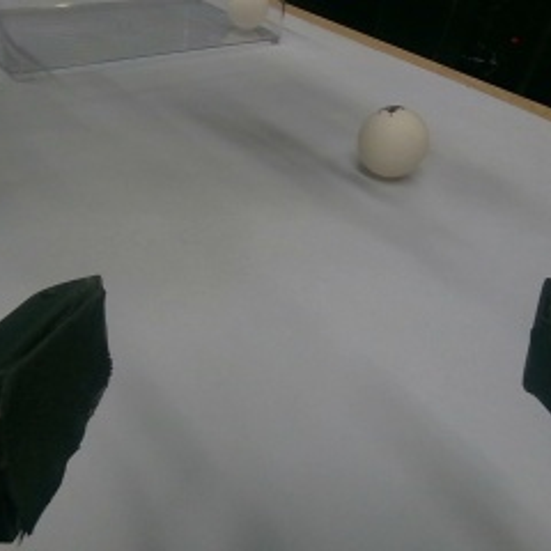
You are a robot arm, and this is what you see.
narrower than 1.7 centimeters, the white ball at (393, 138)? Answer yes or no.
no
